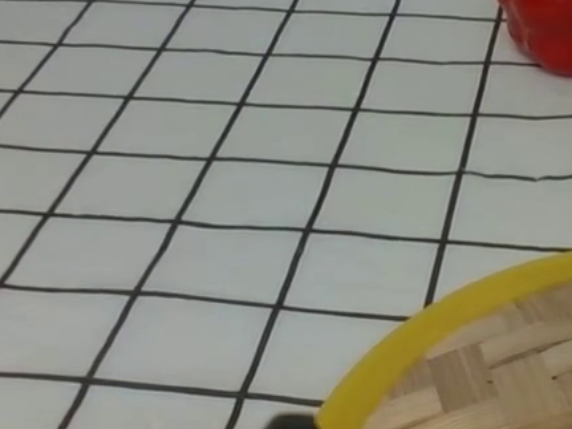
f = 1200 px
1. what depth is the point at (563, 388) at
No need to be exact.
That's 30 centimeters.
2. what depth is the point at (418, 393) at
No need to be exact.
That's 31 centimeters.
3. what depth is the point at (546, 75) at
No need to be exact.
That's 44 centimeters.
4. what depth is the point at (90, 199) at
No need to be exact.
That's 40 centimeters.
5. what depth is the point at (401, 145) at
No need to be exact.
That's 41 centimeters.
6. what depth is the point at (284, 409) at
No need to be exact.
That's 32 centimeters.
